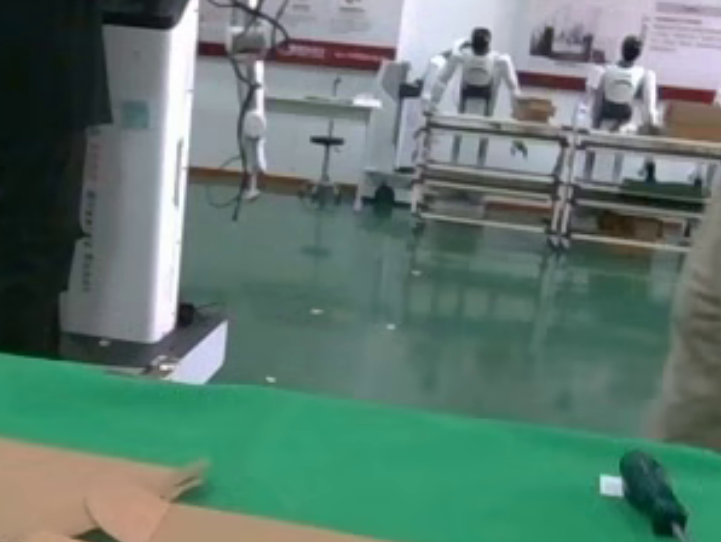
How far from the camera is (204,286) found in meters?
4.283

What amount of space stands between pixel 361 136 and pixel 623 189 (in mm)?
1756

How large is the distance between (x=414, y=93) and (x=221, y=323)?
401.2 cm

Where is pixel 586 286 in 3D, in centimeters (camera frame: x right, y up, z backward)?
(120.0, -9.5, -520.7)

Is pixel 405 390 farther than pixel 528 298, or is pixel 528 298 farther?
pixel 528 298

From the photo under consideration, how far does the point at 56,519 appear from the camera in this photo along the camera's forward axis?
0.476 metres

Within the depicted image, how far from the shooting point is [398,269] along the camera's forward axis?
5074 mm

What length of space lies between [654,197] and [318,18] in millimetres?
2519

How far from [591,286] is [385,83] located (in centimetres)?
216.3

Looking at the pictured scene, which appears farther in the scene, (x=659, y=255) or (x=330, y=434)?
(x=659, y=255)

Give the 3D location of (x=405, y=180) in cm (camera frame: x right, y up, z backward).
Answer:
(28.9, 59.8, -654.3)

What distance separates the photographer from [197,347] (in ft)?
8.616

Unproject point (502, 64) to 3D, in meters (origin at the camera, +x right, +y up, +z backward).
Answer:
(0.889, 1.305, -6.305)

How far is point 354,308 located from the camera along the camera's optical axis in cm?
421.6

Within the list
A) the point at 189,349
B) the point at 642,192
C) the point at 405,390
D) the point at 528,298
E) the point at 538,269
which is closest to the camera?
the point at 189,349

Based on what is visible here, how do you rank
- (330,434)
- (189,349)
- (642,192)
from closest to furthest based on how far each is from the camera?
(330,434) → (189,349) → (642,192)

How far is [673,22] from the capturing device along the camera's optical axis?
21.677 feet

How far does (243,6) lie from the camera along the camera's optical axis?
269.8cm

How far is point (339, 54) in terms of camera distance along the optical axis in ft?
21.884

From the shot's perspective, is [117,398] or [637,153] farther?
[637,153]

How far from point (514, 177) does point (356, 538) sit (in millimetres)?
5940

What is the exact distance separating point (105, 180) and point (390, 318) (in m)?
1.899

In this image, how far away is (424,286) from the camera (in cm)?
477.7
